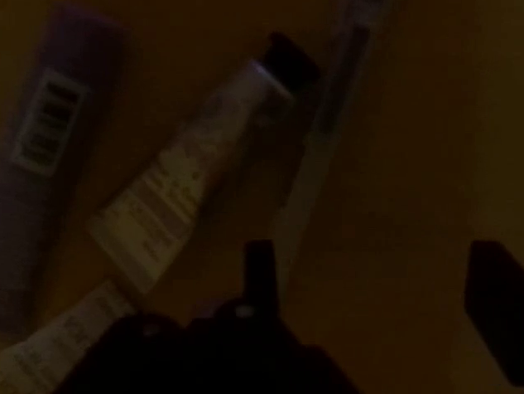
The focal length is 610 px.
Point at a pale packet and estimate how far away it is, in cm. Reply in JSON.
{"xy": [64, 343], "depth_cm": 18.1}
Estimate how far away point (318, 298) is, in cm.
18.7
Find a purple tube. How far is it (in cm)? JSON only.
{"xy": [17, 193], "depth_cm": 15.9}
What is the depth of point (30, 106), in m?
0.152
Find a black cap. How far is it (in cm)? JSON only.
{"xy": [290, 64], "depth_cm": 16.0}
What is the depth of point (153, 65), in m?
0.167
